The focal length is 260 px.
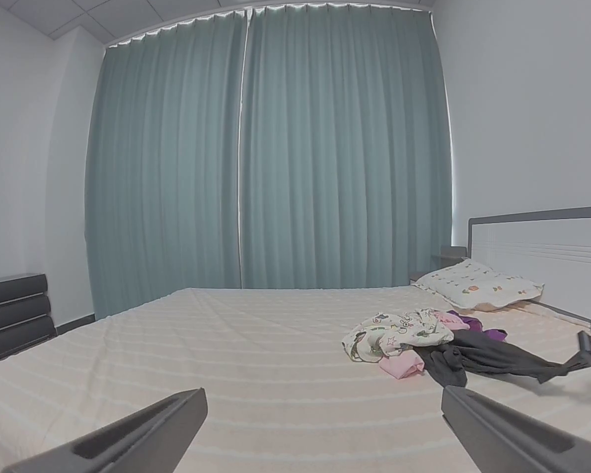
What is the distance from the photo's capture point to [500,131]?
3.914ft

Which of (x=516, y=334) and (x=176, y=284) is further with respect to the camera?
(x=176, y=284)

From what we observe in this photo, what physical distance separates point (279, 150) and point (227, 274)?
1056 millimetres

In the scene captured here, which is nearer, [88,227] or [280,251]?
[280,251]

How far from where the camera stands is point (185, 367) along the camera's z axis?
598 mm

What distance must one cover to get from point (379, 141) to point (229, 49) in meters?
1.555

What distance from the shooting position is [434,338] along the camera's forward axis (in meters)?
0.568

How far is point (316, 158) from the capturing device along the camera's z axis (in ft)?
6.440

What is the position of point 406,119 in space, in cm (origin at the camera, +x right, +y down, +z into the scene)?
(87.2, -96.2, 189.5)

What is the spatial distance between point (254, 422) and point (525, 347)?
778mm

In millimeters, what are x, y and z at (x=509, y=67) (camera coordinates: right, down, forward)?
(1153, -998, 1020)

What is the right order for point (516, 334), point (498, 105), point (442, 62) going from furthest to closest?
1. point (442, 62)
2. point (498, 105)
3. point (516, 334)

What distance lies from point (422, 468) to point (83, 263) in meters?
2.932

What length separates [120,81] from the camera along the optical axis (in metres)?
2.144

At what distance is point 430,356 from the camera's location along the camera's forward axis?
1.781 feet

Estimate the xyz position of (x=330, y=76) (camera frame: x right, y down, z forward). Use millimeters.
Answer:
(257, -1319, 1949)

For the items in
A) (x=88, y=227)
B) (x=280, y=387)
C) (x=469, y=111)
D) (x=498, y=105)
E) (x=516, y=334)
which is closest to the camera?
(x=280, y=387)

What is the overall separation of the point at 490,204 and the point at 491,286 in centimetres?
64.8

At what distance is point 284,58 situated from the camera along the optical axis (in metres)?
1.986

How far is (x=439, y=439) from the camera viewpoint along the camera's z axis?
30.0cm

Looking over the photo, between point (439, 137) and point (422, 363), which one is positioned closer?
point (422, 363)

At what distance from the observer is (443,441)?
0.962 ft

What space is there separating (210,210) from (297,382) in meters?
1.751
